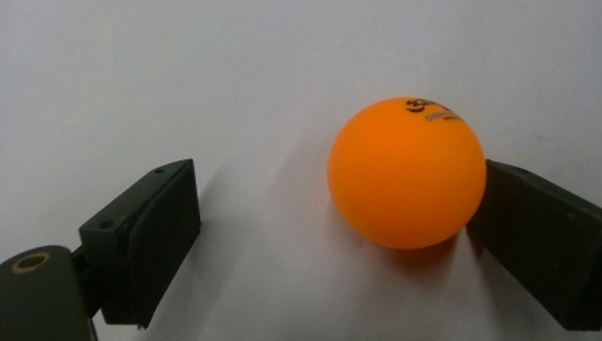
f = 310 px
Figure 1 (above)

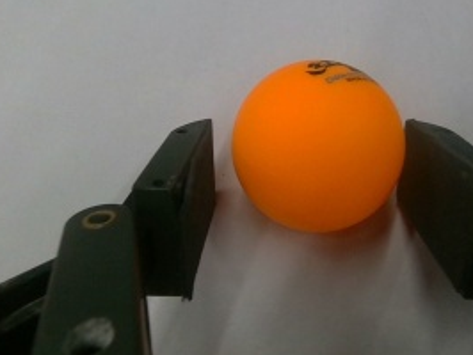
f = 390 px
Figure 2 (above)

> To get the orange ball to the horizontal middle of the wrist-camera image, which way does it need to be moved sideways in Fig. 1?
left
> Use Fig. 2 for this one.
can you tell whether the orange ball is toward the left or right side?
right
